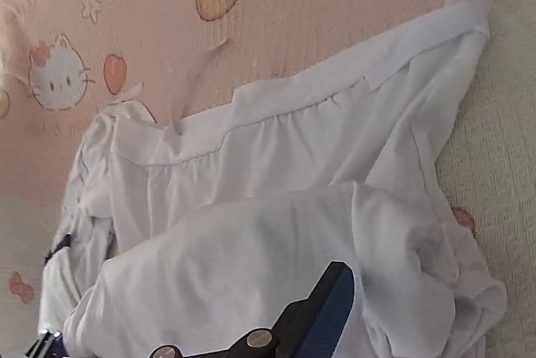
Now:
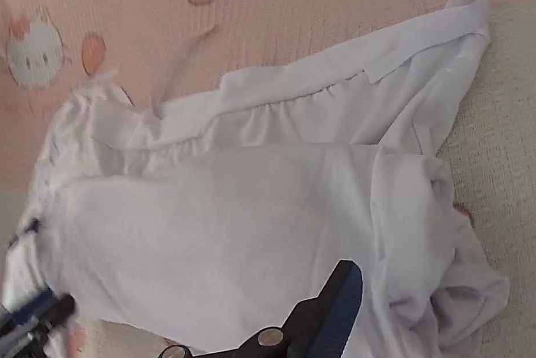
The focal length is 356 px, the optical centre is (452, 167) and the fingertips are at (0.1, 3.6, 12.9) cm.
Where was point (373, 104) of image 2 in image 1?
[374, 111]
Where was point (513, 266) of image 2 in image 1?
[515, 270]
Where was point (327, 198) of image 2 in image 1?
[330, 210]
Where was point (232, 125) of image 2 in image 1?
[244, 138]
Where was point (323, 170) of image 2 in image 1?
[326, 181]
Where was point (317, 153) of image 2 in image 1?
[321, 163]
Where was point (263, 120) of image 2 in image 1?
[273, 132]
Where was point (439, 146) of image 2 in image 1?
[440, 150]
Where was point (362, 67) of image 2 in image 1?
[363, 74]
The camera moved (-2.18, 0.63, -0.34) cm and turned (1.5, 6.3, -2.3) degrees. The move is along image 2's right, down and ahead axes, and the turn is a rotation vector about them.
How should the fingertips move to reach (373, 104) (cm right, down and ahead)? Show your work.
Same point in image 1: (374, 111)
Lens distortion: small
Without the rotation = (374, 111) rotated by (-1.5, -6.3, 2.3) degrees = (334, 115)
Disparity in x = 334 - 373 = -39 px
Pixels from centre = 334 - 452 = -118 px
Depth = (focal length * move right - pixels from centre * move ahead) / disparity = (356 * (-2.18) - (-118) * (-0.34)) / (-39) = (-776.08 - 40.12) / (-39) = -816.2 / (-39) = 20.9 cm
Right of the camera = (x - centre x) * depth / focal length = (373 - 452) * 20.9 / 356 = -4.6 cm
Down from the camera = (y - centre y) * depth / focal length = (104 - 167) * 20.9 / 356 = -3.7 cm
Offset = (right, down, depth) - fingertips = (-4.6, -3.7, 20.9) - (0.1, 3.6, 12.9) = (-4.7, -7.3, 8.0) cm
Between the fingers? no
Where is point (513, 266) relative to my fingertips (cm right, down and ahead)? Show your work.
Same point in image 1: (515, 270)
Lens distortion: small
Without the rotation = (515, 270) rotated by (-1.5, -6.3, 2.3) degrees = (471, 280)
Disparity in x = 471 - 513 = -42 px
Pixels from centre = 471 - 452 = 19 px
Depth = (focal length * move right - pixels from centre * move ahead) / disparity = (356 * (-2.18) - 19 * (-0.34)) / (-42) = (-776.08 - (-6.46)) / (-42) = -769.62 / (-42) = 18.3 cm
Right of the camera ≈ 3.3 cm
Down from the camera ≈ 5.3 cm
Offset = (right, down, depth) - fingertips = (3.3, 5.3, 18.3) - (0.1, 3.6, 12.9) = (3.2, 1.7, 5.4) cm
Between the fingers? no
